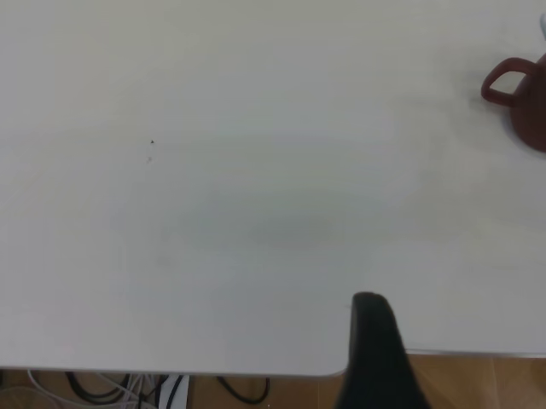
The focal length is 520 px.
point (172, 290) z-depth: 50 cm
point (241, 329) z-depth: 48 cm
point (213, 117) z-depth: 57 cm
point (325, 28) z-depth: 62 cm
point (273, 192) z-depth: 54 cm
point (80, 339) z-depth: 48 cm
